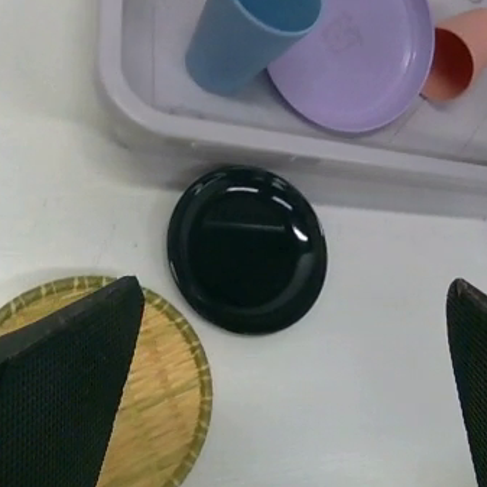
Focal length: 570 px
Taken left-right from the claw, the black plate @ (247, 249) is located 54 millimeters to the left.
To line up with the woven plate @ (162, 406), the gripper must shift left.
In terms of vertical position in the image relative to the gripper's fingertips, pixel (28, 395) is further down.
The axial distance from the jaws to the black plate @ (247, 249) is 217 millimeters.
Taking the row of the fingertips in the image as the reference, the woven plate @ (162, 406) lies below it.
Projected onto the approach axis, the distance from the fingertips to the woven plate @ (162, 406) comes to 82 millimeters.
